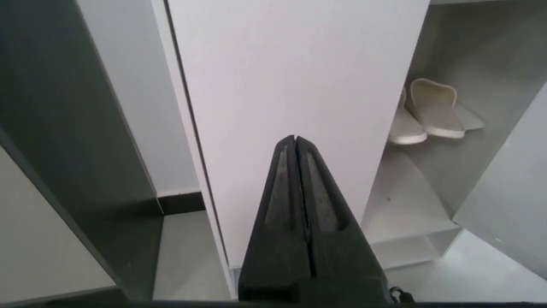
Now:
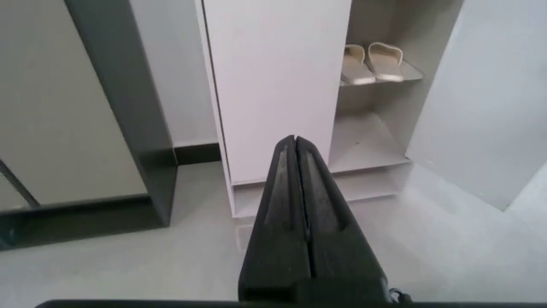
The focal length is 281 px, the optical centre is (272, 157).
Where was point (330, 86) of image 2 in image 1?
[370, 155]
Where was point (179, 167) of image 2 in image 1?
[166, 217]
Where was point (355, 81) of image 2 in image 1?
[399, 140]
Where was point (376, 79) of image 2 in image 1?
[428, 136]
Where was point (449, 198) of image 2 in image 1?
[502, 263]
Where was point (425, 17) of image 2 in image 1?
[493, 48]
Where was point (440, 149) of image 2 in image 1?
[509, 223]
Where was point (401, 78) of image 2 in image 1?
[461, 134]
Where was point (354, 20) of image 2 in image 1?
hidden
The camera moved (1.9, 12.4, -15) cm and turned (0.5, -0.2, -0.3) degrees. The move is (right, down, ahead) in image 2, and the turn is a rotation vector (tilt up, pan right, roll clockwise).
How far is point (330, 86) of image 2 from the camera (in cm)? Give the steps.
Same point in image 1: (370, 155)
Lens distortion: small
Without the rotation = (370, 155) rotated by (-0.5, 0.2, 0.3) degrees = (371, 158)
Parallax in y = 158 − 86 = 72 px
Pixels from centre = 158 − 157 = 1 px
Depth = (focal length × move down − pixels from centre × move ahead) ÷ parallax = (281 × 12.4 − 1 × (-15)) ÷ 72 = (3484.4 − (-15)) ÷ 72 = 3499.4 ÷ 72 = 48.6 cm
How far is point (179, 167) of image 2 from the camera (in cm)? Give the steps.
Same point in image 1: (166, 217)
Lens distortion: small
Without the rotation = (166, 217) rotated by (-0.5, 0.2, 0.3) degrees = (167, 219)
Parallax in y = 219 − 167 = 52 px
Pixels from centre = 219 − 157 = 62 px
Depth = (focal length × move down − pixels from centre × move ahead) ÷ parallax = (281 × 12.4 − 62 × (-15)) ÷ 52 = (3484.4 − (-930)) ÷ 52 = 4414.4 ÷ 52 = 84.9 cm
